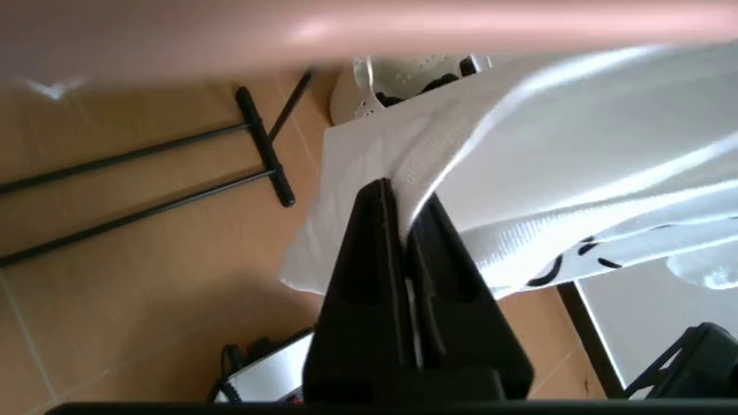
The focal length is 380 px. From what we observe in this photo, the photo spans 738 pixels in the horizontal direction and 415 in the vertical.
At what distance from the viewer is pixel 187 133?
107.8cm

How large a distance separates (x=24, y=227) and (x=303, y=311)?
2.317ft

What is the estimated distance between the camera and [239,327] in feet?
3.305

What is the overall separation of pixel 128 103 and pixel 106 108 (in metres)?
0.055

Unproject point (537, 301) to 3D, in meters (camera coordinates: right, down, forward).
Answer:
(0.695, 0.368, 1.487)

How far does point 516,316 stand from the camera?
4.704ft

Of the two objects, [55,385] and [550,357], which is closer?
[55,385]

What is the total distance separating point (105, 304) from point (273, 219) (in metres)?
0.463

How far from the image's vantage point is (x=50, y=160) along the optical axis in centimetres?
92.2

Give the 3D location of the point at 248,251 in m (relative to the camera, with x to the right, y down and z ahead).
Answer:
(-0.328, 0.122, 1.070)

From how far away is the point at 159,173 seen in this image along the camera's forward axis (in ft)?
3.358

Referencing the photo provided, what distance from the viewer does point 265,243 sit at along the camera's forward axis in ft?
3.593

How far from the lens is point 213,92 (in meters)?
1.139

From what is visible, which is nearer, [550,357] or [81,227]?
[81,227]

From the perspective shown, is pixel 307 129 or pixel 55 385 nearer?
pixel 55 385

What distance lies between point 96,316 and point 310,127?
0.789m

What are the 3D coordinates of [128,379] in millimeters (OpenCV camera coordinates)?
(-538, 392, 855)

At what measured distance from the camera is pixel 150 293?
0.937 m

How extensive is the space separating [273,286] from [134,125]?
58.7 centimetres

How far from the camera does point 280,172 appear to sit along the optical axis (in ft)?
3.814

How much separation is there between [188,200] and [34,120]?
0.404m
